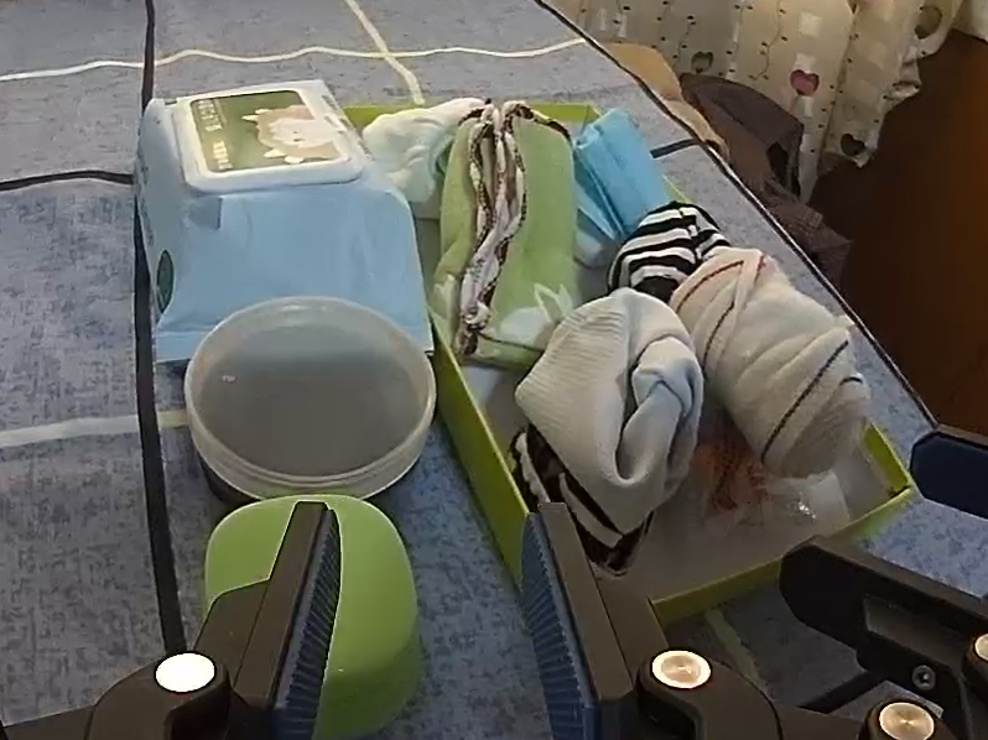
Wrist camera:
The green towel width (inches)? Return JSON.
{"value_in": 2.1}
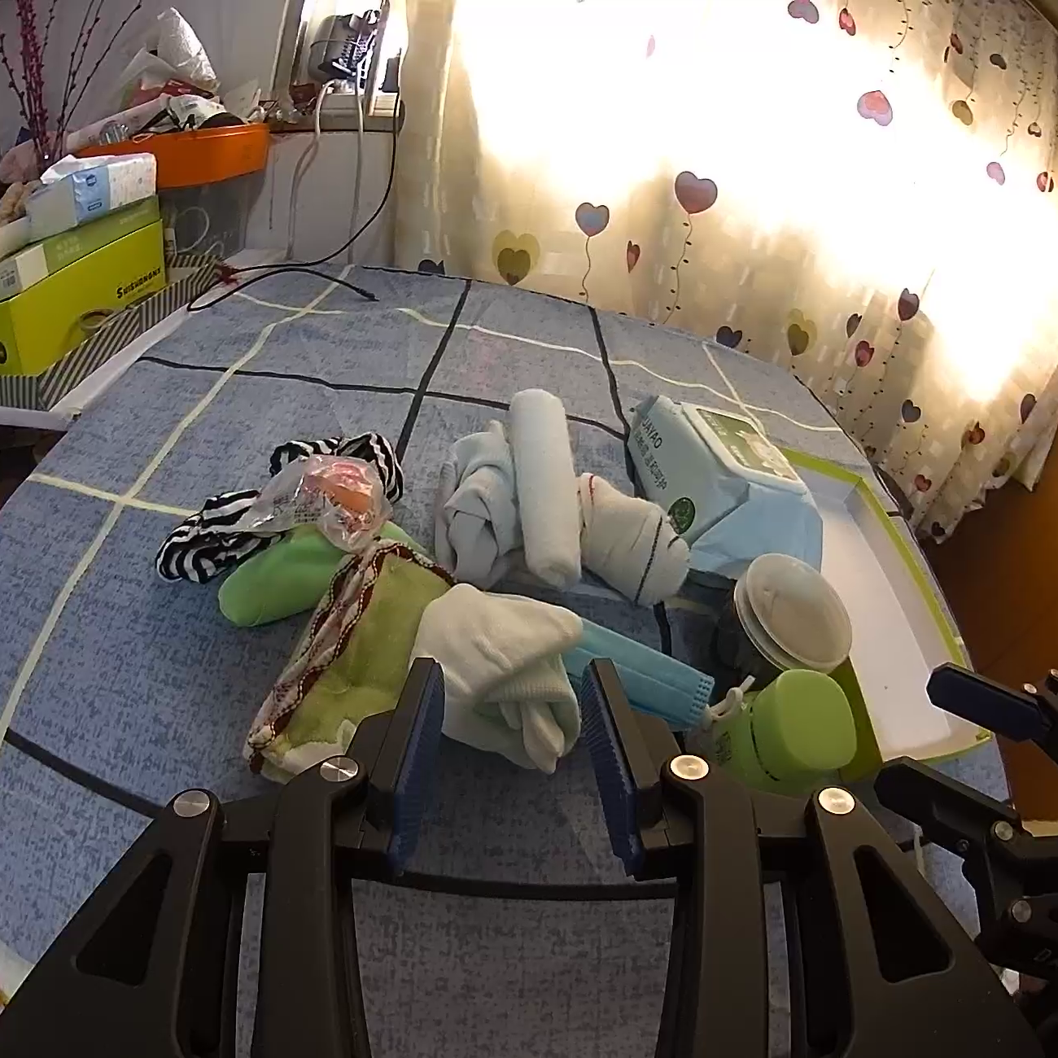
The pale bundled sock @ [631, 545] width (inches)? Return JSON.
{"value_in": 1.9}
